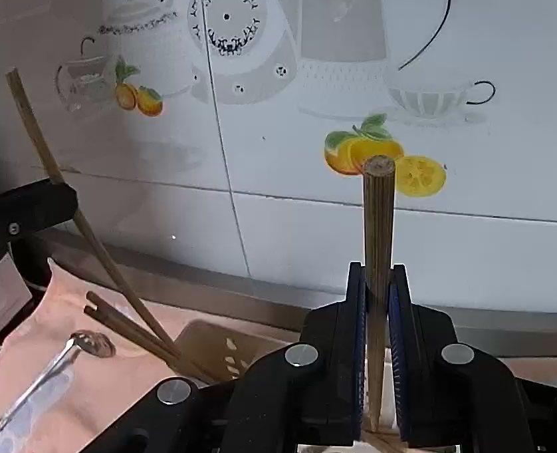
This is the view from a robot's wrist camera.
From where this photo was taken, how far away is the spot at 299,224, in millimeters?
Around 384 millimetres
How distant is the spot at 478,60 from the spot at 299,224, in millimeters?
Around 216 millimetres
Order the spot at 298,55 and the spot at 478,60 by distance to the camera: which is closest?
The spot at 478,60
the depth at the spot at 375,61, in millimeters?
Around 269 millimetres
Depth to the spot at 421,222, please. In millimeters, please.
Around 332 millimetres
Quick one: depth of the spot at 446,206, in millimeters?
Around 313 millimetres
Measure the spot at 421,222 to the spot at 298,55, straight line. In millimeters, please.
Around 171 millimetres
